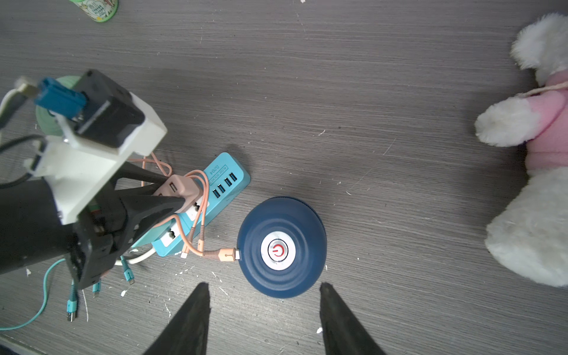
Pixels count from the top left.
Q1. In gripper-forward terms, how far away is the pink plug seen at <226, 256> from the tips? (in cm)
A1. 6.6 cm.

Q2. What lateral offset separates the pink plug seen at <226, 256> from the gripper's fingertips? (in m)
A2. 0.043 m to the left.

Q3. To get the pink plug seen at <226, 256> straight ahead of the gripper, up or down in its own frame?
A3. Down.

